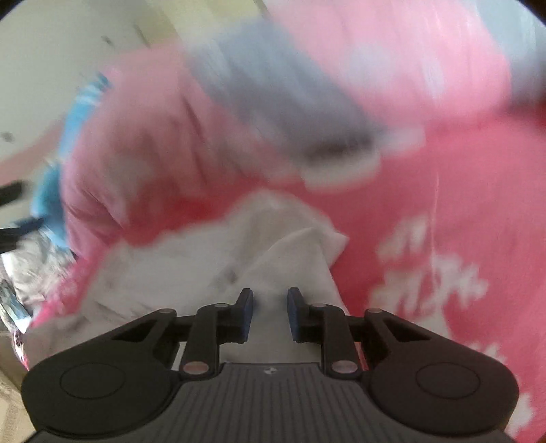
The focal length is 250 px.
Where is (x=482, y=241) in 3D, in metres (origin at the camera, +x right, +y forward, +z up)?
(0.138, 0.124, -0.004)

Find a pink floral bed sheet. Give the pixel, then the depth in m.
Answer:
(444, 191), 0.176 m

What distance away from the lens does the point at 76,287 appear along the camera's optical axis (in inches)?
16.38

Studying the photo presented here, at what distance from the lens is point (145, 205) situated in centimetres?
45.8

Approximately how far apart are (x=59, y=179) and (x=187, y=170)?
29.8 centimetres

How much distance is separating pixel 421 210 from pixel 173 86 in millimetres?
329

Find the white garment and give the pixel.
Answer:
[273,245]

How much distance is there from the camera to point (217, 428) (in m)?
0.038

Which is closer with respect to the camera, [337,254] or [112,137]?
[337,254]

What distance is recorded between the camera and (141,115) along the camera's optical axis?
317 mm

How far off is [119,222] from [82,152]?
0.188 metres

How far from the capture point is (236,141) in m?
0.342

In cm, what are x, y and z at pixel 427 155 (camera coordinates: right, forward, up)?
(16.7, 22.4, 8.5)

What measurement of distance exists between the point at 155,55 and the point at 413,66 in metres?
0.369

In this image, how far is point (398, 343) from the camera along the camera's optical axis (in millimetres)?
63

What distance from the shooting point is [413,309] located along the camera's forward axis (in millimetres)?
119

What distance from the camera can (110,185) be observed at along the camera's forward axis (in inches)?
15.78

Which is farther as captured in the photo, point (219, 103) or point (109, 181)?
point (109, 181)

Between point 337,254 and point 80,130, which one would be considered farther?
point 80,130
